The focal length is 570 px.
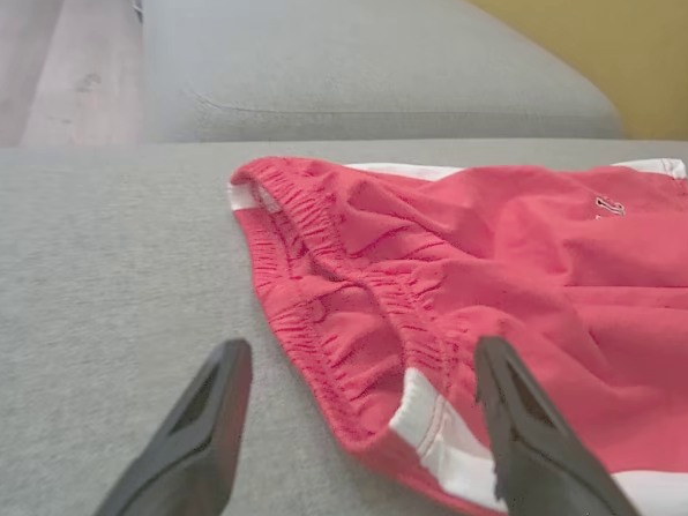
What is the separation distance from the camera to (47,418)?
189 mm

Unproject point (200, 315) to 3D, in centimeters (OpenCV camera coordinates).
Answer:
(-6.0, 2.4, 23.6)

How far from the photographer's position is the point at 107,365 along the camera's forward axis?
210 mm

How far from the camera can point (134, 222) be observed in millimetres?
292

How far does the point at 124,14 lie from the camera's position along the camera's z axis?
194.5cm

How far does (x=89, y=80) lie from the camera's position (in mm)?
1450

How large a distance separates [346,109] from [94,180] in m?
0.315

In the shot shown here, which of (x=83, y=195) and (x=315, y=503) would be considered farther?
(x=83, y=195)

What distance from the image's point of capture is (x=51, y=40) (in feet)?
5.411

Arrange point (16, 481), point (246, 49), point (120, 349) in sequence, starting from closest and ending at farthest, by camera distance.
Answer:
point (16, 481) → point (120, 349) → point (246, 49)

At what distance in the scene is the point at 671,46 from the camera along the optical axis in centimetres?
71.0

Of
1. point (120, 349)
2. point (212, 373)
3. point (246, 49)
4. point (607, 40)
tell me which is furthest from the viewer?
point (607, 40)

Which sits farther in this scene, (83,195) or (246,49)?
(246,49)

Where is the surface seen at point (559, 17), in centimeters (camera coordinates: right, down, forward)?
(33.5, -37.2, 89.7)

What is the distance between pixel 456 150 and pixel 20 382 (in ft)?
1.095

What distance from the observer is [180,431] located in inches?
3.24

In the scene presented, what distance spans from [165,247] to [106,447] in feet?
0.372

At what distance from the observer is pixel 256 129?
1.854ft

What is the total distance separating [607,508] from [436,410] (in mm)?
109

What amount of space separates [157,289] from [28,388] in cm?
6.7

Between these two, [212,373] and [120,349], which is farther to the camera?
[120,349]

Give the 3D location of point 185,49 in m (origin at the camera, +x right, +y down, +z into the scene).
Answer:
(-0.180, -0.237, 0.670)

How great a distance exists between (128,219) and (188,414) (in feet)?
0.741
